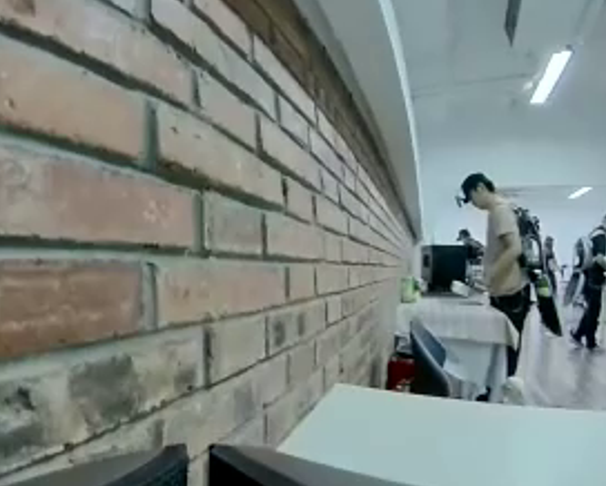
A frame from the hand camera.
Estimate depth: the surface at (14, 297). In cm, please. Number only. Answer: 12
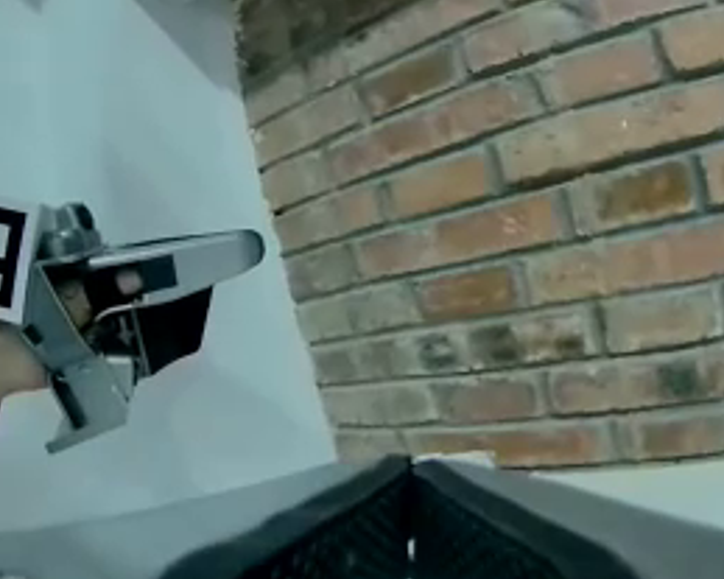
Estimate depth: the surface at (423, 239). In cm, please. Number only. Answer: 45
